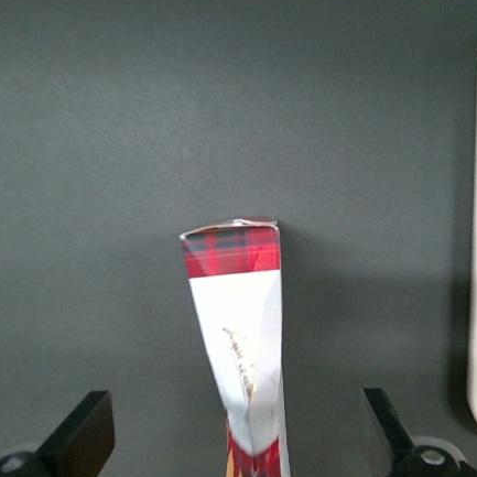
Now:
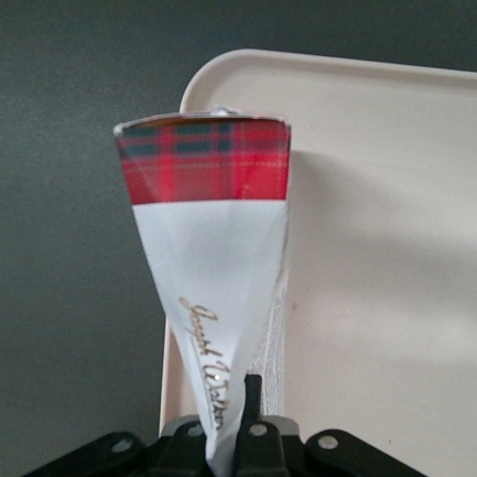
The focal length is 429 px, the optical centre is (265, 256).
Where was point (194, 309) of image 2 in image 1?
moved
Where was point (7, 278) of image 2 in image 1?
[313, 237]
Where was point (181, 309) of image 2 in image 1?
moved
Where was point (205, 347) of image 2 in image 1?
moved
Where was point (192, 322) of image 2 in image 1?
moved
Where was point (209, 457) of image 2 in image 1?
on the gripper
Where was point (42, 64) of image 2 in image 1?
[344, 45]
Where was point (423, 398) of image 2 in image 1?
out of view
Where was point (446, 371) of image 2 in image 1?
out of view
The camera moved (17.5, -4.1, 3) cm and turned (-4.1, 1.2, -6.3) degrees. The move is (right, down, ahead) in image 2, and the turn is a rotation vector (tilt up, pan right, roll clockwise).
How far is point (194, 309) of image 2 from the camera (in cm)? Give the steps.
Same point in image 1: it moved, so can't triangulate
Depth by eye ≈ 11.4 cm
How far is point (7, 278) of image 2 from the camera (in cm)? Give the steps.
Same point in image 1: (313, 237)
Lens distortion: small
With the camera's turn undone = (313, 237) rotated by (4.1, -1.2, 6.3) degrees = (308, 211)
Disparity in x = 308 - 7 = 301 px
Pixels from centre = 308 - 265 = 43 px
Depth = (focal length × move right - pixels from centre × move ahead) / disparity = (429 × 17.5 - 43 × 3) / 301 = (7507.5 - 129) / 301 = 7378.5 / 301 = 24.5 cm
